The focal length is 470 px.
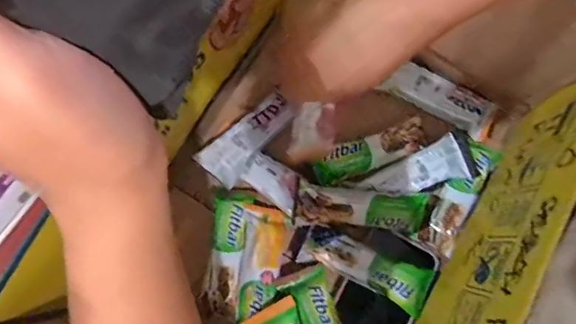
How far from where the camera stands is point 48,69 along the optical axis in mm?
129

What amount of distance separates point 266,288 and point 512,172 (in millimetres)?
241

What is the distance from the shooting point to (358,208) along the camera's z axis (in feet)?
1.453

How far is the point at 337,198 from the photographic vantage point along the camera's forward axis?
441 mm

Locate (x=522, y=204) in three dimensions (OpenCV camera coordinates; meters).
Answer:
(0.174, 0.031, 0.347)

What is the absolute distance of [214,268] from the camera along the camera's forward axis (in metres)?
0.453

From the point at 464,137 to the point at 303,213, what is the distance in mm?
187

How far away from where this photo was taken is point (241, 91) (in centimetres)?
50.1

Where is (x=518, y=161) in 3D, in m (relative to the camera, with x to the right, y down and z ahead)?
(0.195, 0.000, 0.397)

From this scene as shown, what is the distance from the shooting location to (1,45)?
0.121m

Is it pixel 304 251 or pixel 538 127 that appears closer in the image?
pixel 538 127

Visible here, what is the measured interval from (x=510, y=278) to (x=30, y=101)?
300 millimetres

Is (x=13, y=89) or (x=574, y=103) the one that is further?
(x=574, y=103)

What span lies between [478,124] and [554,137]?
11.6cm

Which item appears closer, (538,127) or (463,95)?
(538,127)

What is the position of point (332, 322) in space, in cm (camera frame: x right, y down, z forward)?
(4.1, 14.7, 42.8)

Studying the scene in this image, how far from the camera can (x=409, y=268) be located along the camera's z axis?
0.437 metres

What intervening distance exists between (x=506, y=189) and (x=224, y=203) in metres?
0.255

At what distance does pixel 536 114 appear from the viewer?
42.8 cm

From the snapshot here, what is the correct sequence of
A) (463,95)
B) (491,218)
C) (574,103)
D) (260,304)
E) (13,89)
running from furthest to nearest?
(463,95) → (260,304) → (491,218) → (574,103) → (13,89)

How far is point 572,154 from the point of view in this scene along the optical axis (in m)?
0.318

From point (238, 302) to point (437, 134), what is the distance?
26.5 centimetres

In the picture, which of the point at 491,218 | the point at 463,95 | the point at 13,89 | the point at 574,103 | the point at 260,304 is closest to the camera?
the point at 13,89
